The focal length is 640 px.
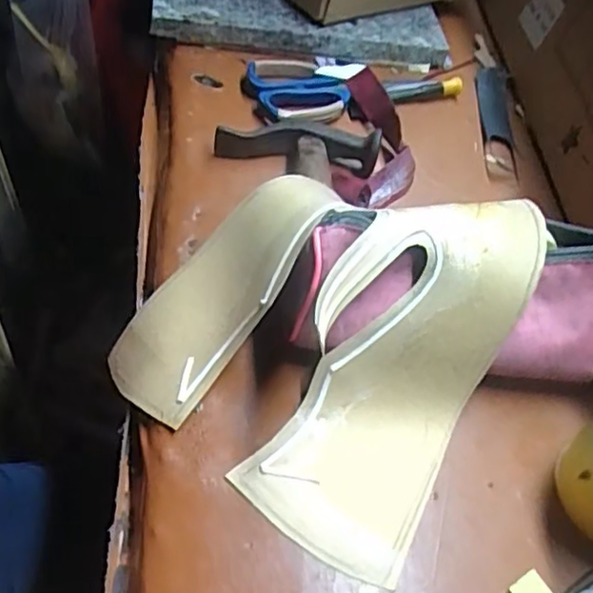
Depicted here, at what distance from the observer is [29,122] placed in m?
1.065

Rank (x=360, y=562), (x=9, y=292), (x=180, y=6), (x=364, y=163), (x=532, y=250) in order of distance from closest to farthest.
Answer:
(x=360, y=562), (x=532, y=250), (x=364, y=163), (x=180, y=6), (x=9, y=292)

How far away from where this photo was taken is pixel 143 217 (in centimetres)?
47.2

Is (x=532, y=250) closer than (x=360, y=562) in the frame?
No

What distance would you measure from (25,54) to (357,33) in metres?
0.591

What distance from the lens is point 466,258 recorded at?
0.367 meters

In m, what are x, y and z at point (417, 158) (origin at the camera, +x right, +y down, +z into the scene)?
(0.095, -0.107, 0.518)

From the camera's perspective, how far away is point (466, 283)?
0.366 meters

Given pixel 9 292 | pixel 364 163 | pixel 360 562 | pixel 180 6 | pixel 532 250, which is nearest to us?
pixel 360 562

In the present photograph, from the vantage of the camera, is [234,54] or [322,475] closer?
[322,475]

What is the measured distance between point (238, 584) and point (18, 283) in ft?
2.965

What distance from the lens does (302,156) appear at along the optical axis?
0.467m

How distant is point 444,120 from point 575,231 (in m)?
0.210

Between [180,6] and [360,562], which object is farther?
[180,6]

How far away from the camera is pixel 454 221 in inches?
14.91

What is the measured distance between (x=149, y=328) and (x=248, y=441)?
0.097 meters

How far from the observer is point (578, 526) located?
33.4cm

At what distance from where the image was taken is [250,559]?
0.302 m

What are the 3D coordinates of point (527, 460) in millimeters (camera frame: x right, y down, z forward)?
(132, 94, 362)

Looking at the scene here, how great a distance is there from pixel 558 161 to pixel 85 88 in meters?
0.700

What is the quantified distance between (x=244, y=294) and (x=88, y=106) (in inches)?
29.02

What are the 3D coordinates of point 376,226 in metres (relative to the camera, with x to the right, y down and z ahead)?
(0.044, -0.038, 0.361)

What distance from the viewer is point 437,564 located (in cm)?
31.4
